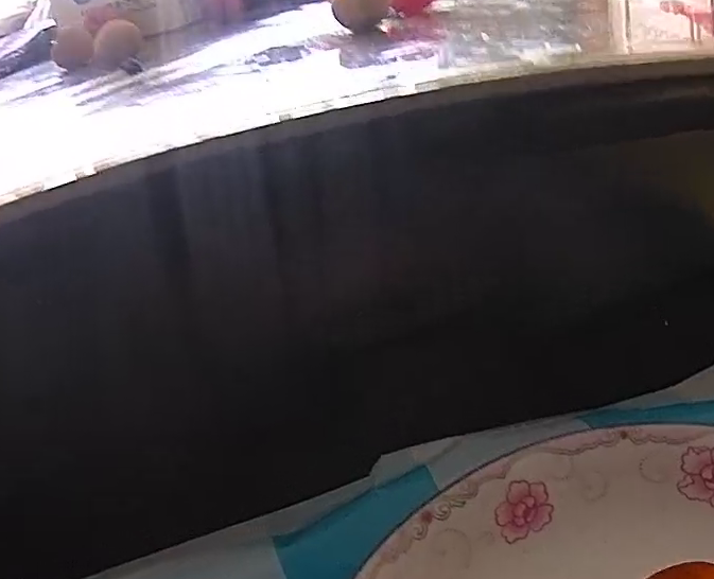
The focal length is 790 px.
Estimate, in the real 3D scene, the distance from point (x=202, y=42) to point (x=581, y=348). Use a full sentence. The distance from point (x=202, y=42) to point (x=581, y=348) is 9.6 inches.
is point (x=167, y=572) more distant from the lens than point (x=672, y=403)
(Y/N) N
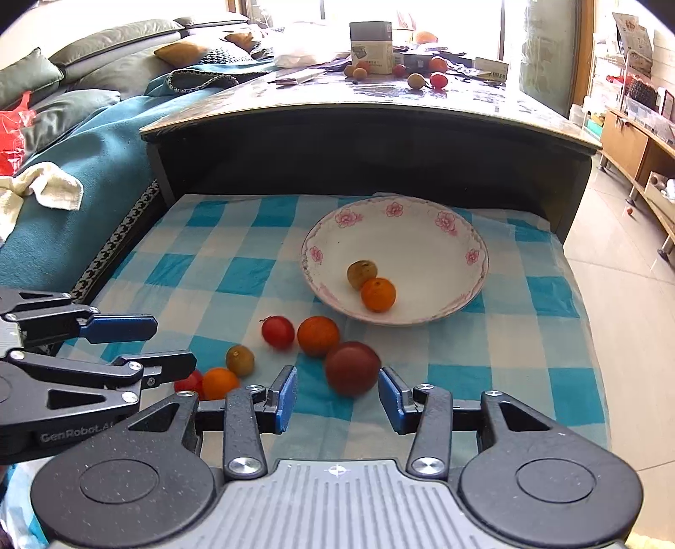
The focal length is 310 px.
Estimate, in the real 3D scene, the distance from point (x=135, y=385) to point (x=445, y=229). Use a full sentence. The distance from point (x=135, y=385) to point (x=445, y=229) is 12.6 inches.
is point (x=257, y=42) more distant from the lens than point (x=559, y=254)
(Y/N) Y
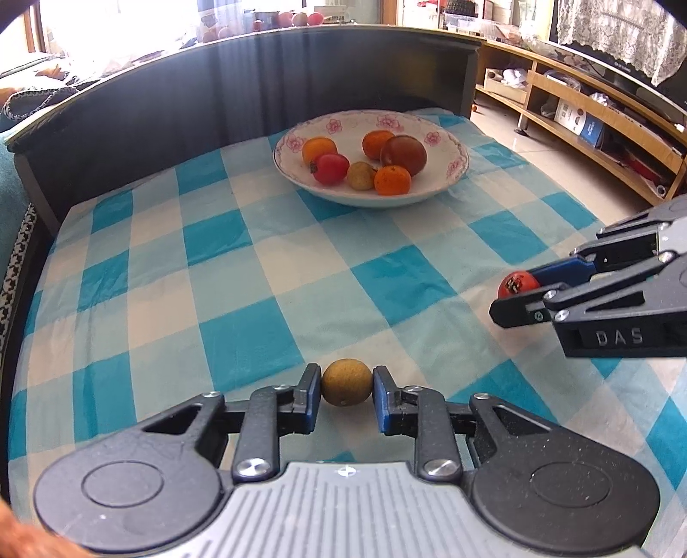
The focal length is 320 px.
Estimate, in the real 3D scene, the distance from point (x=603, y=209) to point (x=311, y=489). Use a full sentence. The distance from point (x=603, y=209) to point (x=311, y=489) is 47.6 inches.
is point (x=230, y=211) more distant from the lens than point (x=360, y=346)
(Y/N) Y
